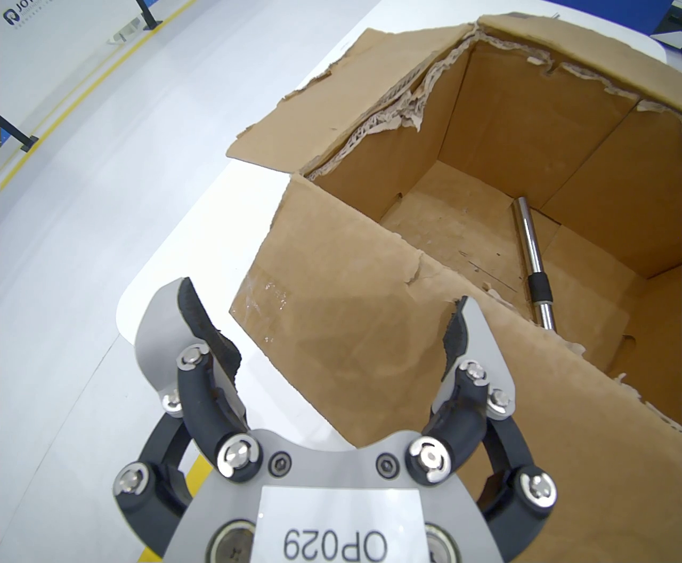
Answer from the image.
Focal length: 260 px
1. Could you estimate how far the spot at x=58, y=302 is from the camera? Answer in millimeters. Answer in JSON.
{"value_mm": 1132}
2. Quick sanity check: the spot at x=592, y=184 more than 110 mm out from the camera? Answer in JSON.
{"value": true}
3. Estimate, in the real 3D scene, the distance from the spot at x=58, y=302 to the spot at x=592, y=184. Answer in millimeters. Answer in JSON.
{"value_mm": 1797}
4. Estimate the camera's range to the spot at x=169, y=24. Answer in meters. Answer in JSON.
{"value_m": 1.856}
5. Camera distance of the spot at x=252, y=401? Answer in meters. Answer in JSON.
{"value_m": 0.272}
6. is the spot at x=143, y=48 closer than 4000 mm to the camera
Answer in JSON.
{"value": true}
